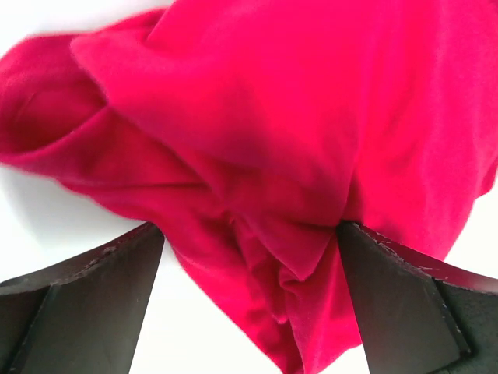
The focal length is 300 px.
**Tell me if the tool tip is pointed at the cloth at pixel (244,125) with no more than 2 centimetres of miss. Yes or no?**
No

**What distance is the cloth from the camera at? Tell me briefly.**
Maybe 11.9 centimetres.

